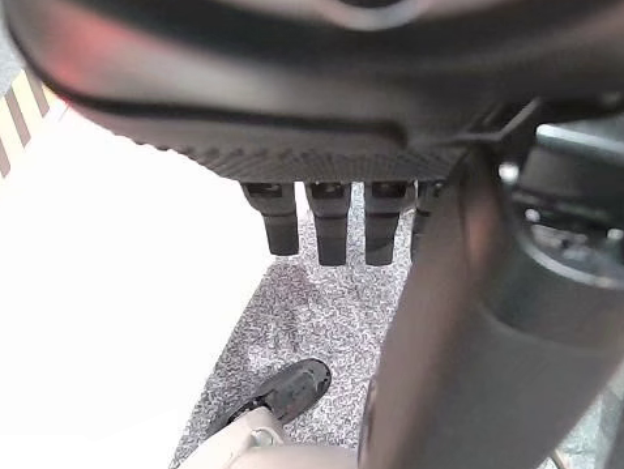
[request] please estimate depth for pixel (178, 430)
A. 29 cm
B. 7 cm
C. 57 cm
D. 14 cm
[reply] C
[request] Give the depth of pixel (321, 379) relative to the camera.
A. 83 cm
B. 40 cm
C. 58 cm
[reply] C
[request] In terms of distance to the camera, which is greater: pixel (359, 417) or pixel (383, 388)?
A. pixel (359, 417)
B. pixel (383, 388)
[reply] A
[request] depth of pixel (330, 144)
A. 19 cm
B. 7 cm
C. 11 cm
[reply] B
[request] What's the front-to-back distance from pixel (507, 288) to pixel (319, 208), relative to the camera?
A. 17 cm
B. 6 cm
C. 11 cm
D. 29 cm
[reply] C
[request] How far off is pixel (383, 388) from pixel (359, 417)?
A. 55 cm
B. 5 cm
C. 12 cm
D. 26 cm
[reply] A
